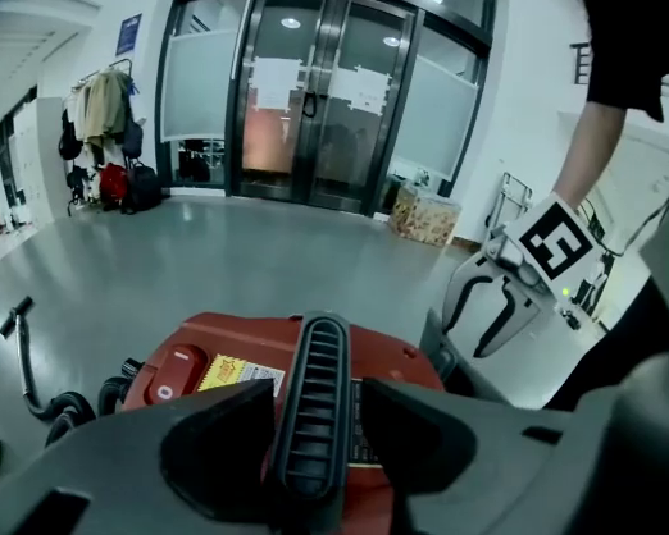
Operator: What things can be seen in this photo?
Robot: Red machine with a dark handle, hose, glass doors, clothes rack, bags, patterned box, gripper with a marker, person's arm
Operator: Compute the depth of the surface at 397,303 in camera coordinates. Use m.
Robot: roughly 1.00m
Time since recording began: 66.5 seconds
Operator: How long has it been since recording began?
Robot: It has been 66.5 seconds since recording began.
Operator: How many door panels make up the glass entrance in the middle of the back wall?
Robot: Two panels
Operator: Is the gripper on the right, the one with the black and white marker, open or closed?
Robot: It is open, with a gap between its two fingers.
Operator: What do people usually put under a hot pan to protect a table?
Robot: A trivet or heatproof mat
Operator: How far away does the surface at 327,164 sit from the point where this was shot? Use m.
Robot: roughly 2.01m
